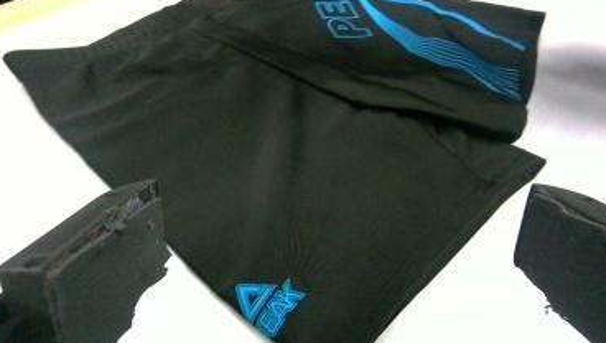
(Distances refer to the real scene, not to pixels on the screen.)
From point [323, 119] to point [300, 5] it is 16.6 centimeters.
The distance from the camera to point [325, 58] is 30.2 centimeters.
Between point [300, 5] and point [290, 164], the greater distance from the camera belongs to point [300, 5].
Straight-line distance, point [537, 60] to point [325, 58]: 20.4 centimeters.
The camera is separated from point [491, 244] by 20.6 centimeters.
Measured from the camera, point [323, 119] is 25.7 centimeters away.
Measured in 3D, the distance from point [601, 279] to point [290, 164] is 17.9 centimeters.
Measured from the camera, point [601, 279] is 6.5 centimeters away.
